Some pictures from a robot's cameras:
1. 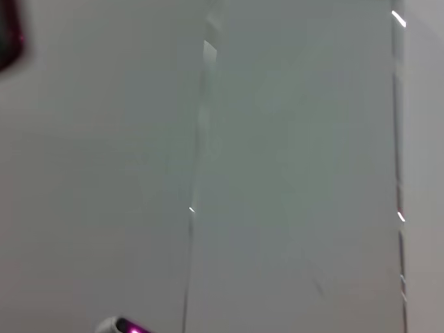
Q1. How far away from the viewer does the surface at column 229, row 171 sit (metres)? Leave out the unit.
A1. 0.832

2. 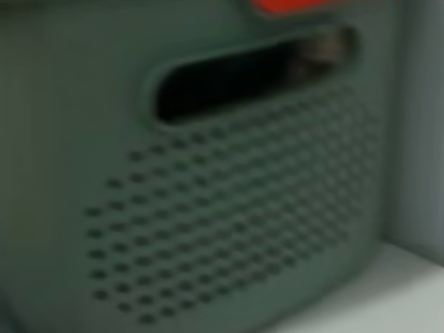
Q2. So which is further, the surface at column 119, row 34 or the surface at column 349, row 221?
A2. surface at column 349, row 221

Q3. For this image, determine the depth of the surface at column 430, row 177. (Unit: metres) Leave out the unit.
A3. 0.510

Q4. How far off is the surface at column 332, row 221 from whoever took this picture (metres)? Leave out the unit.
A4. 0.480

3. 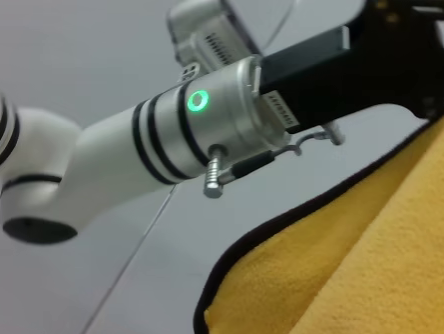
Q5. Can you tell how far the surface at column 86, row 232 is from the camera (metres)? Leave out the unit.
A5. 0.572

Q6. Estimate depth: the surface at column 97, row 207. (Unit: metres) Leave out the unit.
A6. 0.437

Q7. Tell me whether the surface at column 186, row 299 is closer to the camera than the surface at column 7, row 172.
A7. No

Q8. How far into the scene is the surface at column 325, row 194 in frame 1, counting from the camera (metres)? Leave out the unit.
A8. 0.876

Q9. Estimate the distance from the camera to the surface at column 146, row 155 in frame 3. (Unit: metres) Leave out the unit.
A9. 0.395

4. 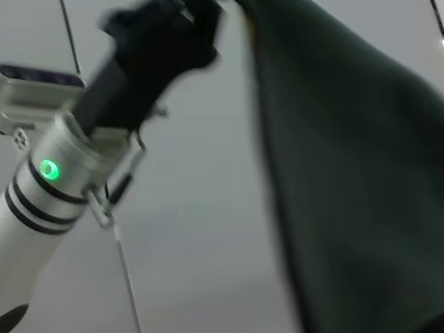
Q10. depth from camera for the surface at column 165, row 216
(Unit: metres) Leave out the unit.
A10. 0.764

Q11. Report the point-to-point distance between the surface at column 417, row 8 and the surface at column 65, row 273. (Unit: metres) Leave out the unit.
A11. 0.467

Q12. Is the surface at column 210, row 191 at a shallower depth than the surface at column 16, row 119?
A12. No

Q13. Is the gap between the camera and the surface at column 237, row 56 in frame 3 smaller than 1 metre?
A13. Yes

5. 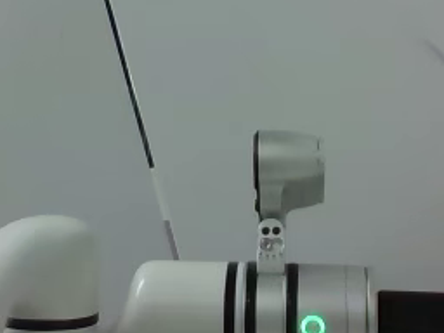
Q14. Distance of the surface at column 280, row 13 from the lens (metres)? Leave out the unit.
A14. 0.775

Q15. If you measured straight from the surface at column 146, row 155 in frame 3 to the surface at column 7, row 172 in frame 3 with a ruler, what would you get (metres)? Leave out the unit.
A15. 0.097

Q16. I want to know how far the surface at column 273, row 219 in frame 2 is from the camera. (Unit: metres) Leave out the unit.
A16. 0.445

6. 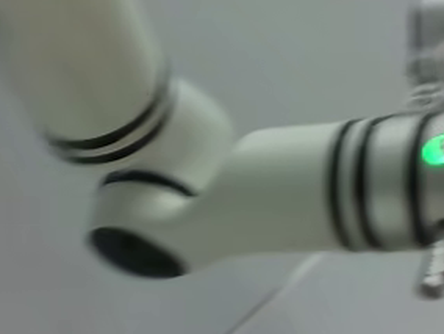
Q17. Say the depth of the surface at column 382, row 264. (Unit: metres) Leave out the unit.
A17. 0.620

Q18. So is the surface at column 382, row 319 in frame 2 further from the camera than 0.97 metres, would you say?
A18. No

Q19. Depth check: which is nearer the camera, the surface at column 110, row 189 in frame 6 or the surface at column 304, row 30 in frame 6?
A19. surface at column 110, row 189 in frame 6

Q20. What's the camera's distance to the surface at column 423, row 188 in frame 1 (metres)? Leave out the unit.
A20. 0.869

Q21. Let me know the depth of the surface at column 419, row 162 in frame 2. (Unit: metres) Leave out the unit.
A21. 0.513

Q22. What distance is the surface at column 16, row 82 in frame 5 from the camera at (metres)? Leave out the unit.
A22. 0.741

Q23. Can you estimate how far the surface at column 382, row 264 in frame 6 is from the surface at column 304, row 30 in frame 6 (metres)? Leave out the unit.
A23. 0.161

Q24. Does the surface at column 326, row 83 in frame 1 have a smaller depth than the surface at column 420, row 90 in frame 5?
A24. No

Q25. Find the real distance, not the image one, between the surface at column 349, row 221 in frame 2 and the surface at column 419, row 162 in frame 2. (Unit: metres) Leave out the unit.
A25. 0.062

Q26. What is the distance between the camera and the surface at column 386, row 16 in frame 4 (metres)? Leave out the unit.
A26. 0.857

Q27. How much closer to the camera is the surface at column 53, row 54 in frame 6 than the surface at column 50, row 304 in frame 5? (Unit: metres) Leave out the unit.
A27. 0.199

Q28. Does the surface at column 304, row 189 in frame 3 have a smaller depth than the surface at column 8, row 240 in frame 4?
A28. No

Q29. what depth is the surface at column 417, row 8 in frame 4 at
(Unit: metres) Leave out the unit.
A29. 0.868

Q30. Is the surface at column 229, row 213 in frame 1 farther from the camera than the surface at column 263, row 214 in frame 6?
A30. Yes

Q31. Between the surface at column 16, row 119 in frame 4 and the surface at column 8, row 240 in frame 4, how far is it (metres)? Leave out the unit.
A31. 0.090

